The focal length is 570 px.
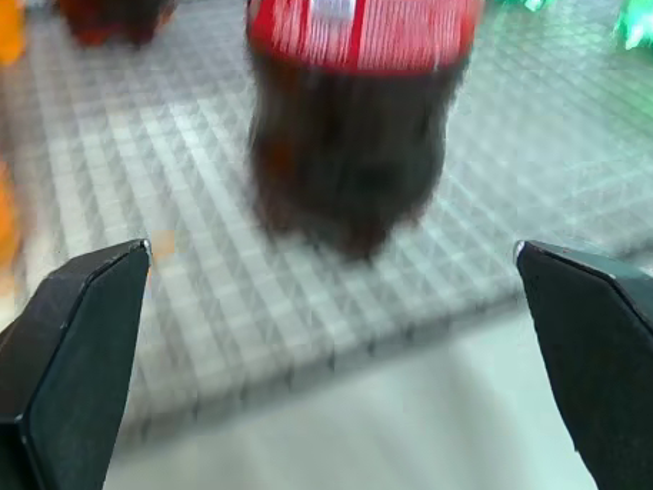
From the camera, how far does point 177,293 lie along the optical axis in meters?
0.171

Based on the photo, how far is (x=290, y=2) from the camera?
122 mm

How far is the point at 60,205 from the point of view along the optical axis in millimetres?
193

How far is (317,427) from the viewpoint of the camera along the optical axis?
0.147m

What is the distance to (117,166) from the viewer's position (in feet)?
0.695

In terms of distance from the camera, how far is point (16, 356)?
2.56 inches

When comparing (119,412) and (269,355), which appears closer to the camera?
(119,412)

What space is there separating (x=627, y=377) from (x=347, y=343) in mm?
97

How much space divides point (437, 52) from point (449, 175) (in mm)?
103

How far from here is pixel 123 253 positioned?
0.304 feet

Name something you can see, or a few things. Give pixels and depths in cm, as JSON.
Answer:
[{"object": "cola bottle", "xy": [366, 59], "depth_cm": 12.6}]

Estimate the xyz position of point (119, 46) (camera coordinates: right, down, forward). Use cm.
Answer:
(-10.6, -10.2, 27.9)

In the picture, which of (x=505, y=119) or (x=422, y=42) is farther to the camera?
(x=505, y=119)

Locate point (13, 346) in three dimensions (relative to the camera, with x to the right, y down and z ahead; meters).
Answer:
(-0.038, 0.012, 0.066)

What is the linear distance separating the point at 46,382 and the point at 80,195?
150 mm

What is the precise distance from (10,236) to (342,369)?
0.357 feet

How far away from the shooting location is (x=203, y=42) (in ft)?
0.956

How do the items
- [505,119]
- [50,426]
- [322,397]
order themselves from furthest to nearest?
[505,119] > [322,397] > [50,426]
